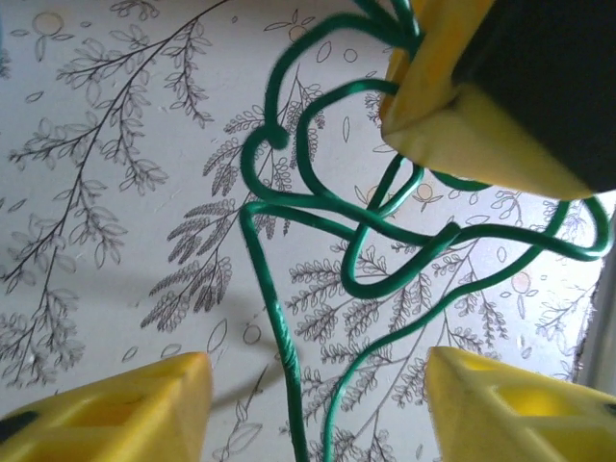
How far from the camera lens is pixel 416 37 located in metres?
0.07

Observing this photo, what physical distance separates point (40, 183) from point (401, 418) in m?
0.14

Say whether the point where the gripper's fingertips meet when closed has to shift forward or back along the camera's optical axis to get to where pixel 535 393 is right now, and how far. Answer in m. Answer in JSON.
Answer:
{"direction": "back", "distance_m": 0.023}

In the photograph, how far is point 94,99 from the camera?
0.13 metres

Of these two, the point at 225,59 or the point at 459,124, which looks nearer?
the point at 459,124

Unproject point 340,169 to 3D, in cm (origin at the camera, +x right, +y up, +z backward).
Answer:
(1.1, 2.4, -14.4)

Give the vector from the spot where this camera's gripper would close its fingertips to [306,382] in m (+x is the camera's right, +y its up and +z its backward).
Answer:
(-0.003, -0.017, -0.033)

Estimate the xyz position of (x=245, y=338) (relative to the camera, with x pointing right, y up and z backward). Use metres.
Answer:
(-0.022, -0.035, -0.125)

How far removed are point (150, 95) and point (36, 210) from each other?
0.175 ft

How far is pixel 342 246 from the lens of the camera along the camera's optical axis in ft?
0.45

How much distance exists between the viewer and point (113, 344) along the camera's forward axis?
0.378ft

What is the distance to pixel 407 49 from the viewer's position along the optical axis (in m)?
0.07

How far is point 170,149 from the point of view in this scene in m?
0.13

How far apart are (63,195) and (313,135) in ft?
0.29

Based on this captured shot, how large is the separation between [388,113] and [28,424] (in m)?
0.09

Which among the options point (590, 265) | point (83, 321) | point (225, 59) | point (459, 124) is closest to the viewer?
point (459, 124)

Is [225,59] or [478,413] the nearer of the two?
[478,413]

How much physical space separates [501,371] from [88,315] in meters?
0.12

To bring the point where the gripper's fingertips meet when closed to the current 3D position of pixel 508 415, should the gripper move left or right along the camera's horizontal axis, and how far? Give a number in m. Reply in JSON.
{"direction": "right", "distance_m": 0.031}

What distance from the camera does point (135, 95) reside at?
0.431 ft

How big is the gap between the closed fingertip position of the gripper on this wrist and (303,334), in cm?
3.6

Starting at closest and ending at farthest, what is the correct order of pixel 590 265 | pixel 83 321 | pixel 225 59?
1. pixel 83 321
2. pixel 225 59
3. pixel 590 265

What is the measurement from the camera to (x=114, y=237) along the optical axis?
121mm

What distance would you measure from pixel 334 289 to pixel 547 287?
93mm

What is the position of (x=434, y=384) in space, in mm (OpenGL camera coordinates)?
(29, -36, -89)

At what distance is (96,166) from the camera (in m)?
0.12
